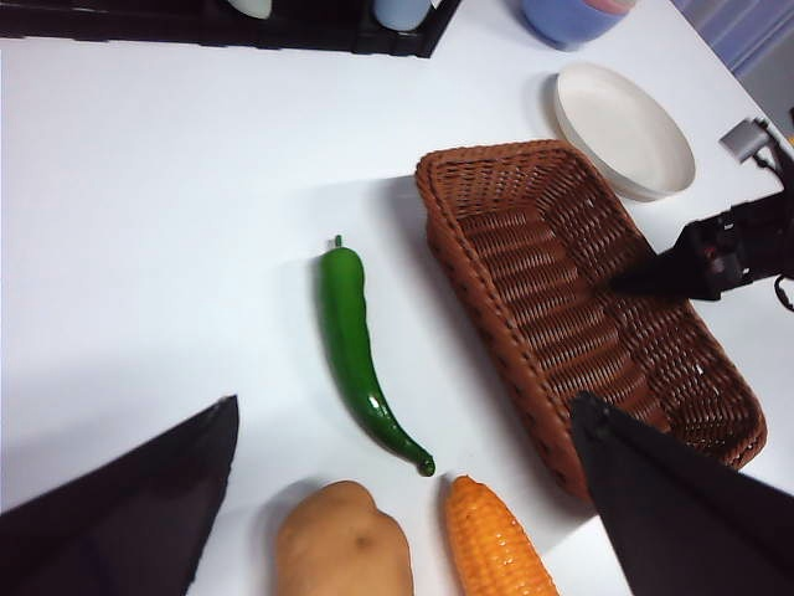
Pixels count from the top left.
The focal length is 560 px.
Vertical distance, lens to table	13.1 inches
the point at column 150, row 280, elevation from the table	0.0 inches
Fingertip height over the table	8.5 inches
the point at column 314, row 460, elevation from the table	0.0 inches
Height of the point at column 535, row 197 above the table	1.3 inches
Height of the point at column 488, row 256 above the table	0.9 inches
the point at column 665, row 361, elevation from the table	2.0 inches
